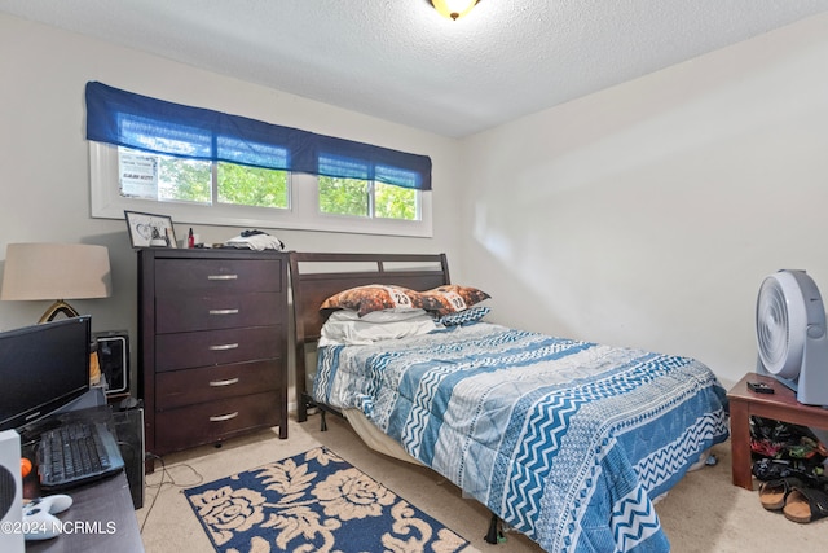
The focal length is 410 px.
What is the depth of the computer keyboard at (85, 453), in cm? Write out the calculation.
Opposite edges: (37, 470), (119, 446)
Physical span ≈ 23.0 cm
Apparent span = √((119 − 37)² + (470 − 446)²) = 85 px
Depth = focal length × physical span ÷ apparent span = 410 × 23.0 ÷ 85 = 110.9 cm
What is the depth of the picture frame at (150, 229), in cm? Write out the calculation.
Opposite edges: (127, 229), (174, 229)
Physical span ≈ 26.9 cm
Apparent span = 174 − 127 = 47 px
Depth = focal length × physical span ÷ apparent span = 410 × 26.9 ÷ 47 = 234.7 cm
